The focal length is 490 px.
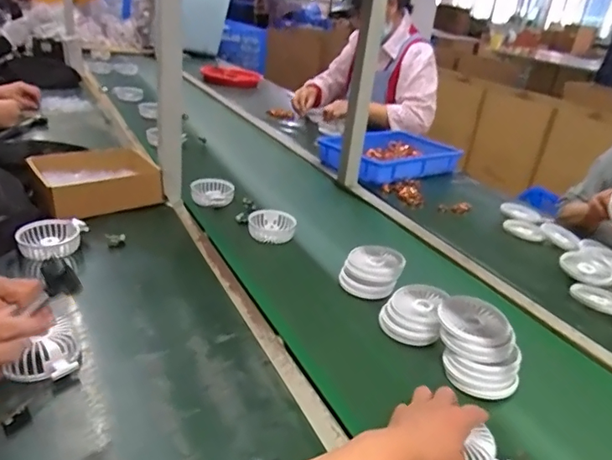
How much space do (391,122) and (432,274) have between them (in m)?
0.76

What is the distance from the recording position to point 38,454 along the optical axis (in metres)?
0.48

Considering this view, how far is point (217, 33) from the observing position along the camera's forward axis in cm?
246.4

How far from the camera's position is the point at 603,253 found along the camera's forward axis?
941mm

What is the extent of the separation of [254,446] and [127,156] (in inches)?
29.17

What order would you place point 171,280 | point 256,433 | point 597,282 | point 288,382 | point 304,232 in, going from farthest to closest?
point 304,232, point 597,282, point 171,280, point 288,382, point 256,433

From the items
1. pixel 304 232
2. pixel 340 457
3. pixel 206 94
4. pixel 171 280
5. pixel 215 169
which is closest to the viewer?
pixel 340 457

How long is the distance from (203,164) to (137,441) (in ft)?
3.21

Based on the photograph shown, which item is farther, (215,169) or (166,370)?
(215,169)

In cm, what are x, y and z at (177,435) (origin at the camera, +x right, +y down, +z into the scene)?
(-13.3, 21.2, 51.0)

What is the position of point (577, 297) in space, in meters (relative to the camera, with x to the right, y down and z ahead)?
(0.468, 0.116, 0.850)

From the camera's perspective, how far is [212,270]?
0.80m

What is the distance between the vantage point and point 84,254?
0.80 meters

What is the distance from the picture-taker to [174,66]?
2.829ft

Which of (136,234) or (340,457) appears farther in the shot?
(136,234)

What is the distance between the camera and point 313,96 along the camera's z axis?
1689 millimetres

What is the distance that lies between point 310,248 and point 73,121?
83.7 cm

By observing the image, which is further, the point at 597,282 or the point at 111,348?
the point at 597,282

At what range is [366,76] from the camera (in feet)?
3.57

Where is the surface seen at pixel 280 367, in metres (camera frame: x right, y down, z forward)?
(-0.031, 0.168, 0.606)

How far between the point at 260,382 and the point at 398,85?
4.075 ft

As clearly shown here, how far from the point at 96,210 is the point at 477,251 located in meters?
0.76

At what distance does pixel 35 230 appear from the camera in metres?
0.82
